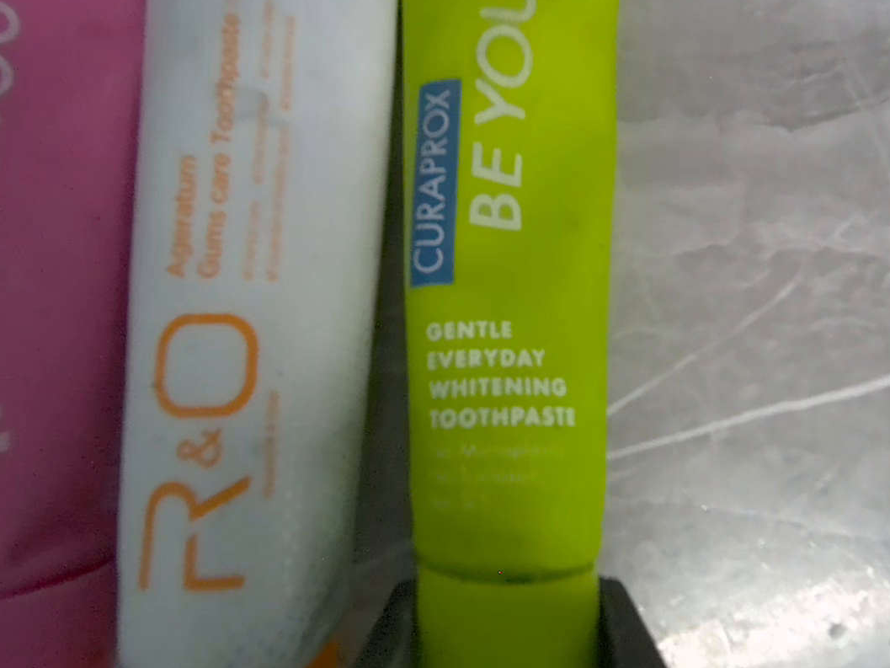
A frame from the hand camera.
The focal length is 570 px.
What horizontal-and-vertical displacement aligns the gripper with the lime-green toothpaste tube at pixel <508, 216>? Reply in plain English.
The in-plane displacement between the gripper axis and the lime-green toothpaste tube at pixel <508, 216> amounts to 0.002 meters left and 0.058 meters up.

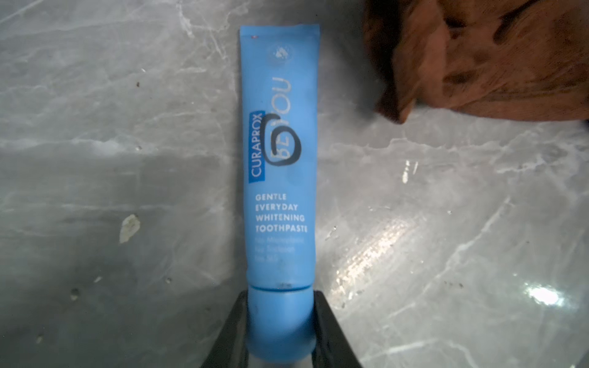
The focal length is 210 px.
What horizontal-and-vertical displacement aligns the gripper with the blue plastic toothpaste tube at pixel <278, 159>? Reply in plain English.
The in-plane displacement between the gripper axis and the blue plastic toothpaste tube at pixel <278, 159> amounts to 0.004 meters left and 0.057 meters up.

